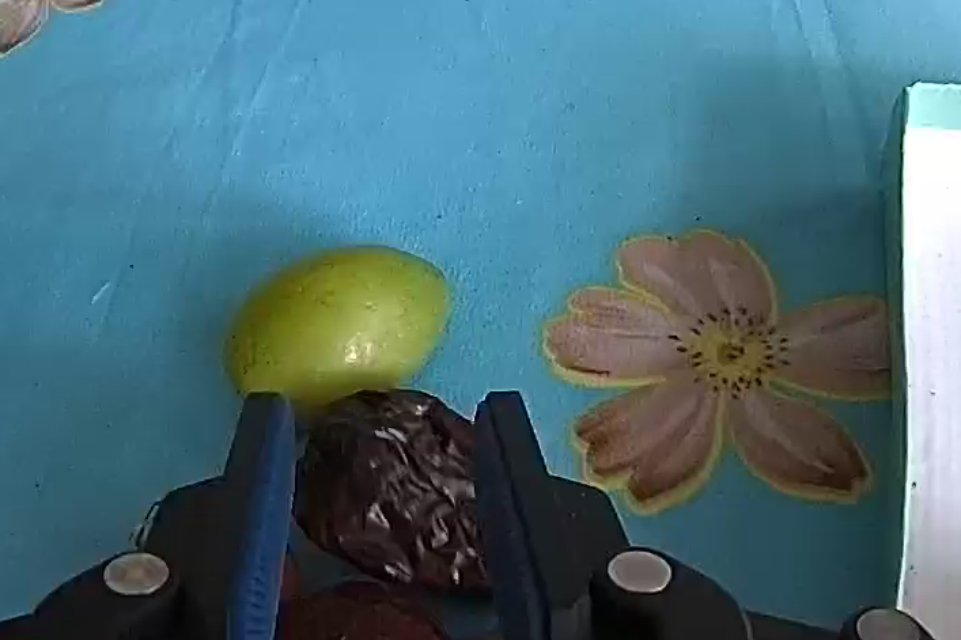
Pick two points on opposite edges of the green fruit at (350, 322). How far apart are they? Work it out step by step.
True span ≈ 5.0 cm
Edges: (225, 355), (447, 297)
Apparent span = √((447 - 225)² + (355 - 297)²) = 229 px
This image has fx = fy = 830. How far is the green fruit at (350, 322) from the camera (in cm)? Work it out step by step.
Depth = focal length × true span / apparent span = 830 × 5.0 / 229 = 18.1 cm
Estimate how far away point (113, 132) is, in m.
0.27
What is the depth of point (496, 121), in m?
0.23
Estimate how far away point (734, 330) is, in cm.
17.5
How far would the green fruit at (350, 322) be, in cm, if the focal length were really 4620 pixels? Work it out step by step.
Depth = focal length × true span / apparent span = 4620 × 5.0 / 229 = 100.9 cm
